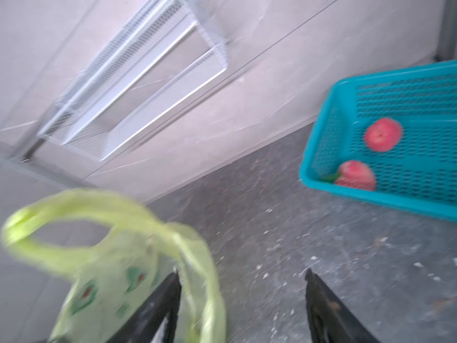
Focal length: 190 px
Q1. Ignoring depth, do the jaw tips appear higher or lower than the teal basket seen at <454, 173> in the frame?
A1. lower

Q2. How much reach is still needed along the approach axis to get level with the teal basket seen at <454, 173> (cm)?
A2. approx. 23.9 cm

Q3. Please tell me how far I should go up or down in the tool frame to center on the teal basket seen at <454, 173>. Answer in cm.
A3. down by 6.4 cm

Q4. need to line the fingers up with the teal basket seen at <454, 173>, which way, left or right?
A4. right

